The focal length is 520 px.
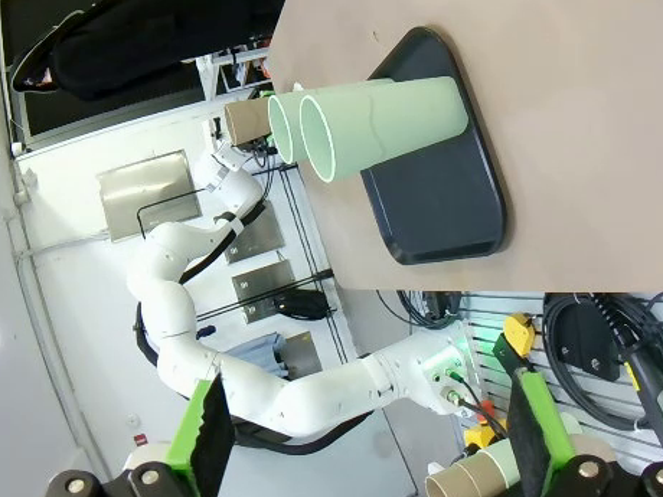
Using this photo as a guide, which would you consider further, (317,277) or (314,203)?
(317,277)

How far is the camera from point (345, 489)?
14.350ft

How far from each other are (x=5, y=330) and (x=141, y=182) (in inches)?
65.53

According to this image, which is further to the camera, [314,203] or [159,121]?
[159,121]

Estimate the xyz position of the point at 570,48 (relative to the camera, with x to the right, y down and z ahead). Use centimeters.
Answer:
(18.4, -15.6, 35.8)

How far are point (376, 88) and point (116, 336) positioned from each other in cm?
387.4

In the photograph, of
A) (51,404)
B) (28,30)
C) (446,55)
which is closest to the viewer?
(446,55)

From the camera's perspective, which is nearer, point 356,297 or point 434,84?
point 434,84

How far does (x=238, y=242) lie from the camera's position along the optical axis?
4.168 meters

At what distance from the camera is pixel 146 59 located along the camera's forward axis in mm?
2235

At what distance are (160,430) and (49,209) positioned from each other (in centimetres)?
196.8

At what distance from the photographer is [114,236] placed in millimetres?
3935

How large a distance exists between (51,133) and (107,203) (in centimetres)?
81.7

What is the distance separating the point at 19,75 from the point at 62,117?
2045 mm

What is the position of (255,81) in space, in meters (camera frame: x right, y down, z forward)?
(-0.584, -1.268, 3.837)

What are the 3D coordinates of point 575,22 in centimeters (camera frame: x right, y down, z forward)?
(18.3, -17.2, 34.2)

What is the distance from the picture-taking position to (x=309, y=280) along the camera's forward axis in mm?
4239

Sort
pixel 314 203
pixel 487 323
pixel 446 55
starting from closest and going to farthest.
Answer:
pixel 446 55 → pixel 487 323 → pixel 314 203

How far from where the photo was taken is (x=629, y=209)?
0.355 m

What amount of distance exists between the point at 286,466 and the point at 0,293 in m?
2.687

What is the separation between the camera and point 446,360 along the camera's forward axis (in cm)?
99.9

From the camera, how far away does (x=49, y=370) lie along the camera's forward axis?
3.442 meters

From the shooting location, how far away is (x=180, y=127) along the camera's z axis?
418.2cm
